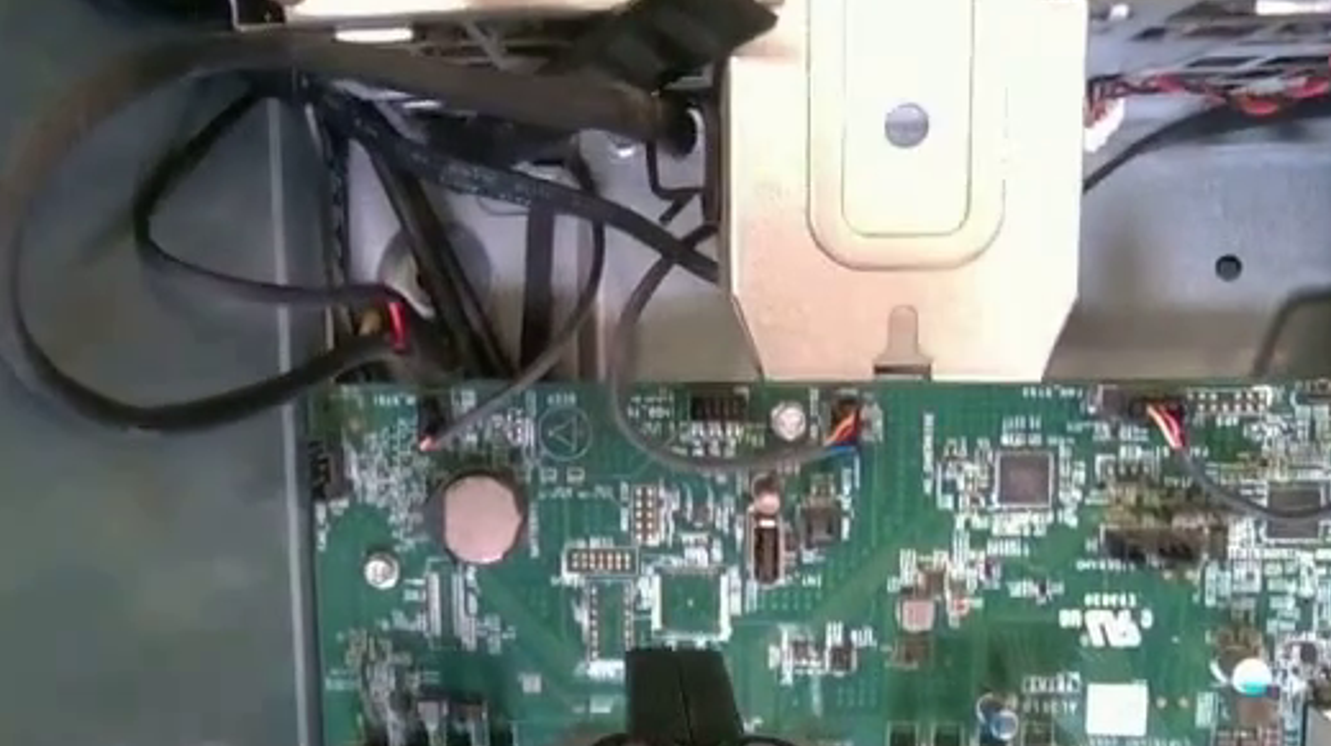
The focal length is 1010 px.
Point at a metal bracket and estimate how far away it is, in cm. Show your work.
Pixel: (906, 108)
Endpoints: (729, 70), (1080, 78)
Span in the image = sqrt((1080 - 729)^2 + (78 - 70)^2) = 351 px
Actual span: about 4.7 cm
Distance from the camera = focal length * actual span / span in the image = 1010 * 4.7 / 351 = 13.5 cm
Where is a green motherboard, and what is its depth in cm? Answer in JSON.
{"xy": [996, 578], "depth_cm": 22.5}
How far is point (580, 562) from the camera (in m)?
0.233
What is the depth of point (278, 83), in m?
0.187
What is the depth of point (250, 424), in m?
0.206
